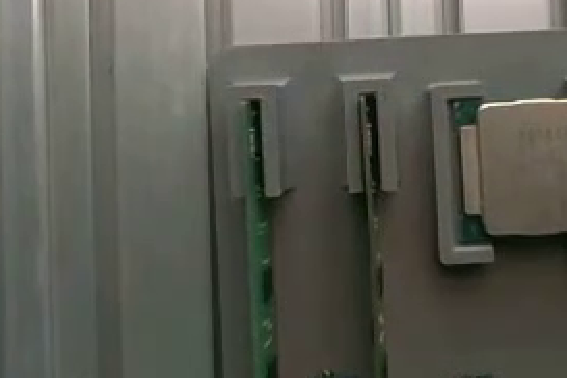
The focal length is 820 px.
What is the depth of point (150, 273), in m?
0.28
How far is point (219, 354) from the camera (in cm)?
27.9
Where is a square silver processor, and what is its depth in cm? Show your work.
Position in the image: (534, 142)
Opposite edges: (535, 101), (542, 233)
Span in pixels = sqrt((542 - 535)**2 + (233 - 101)**2) = 132 px
True span ~ 4.3 cm
Depth = focal length * true span / span in pixels = 820 * 4.3 / 132 = 26.7 cm
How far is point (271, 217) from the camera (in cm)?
27.2
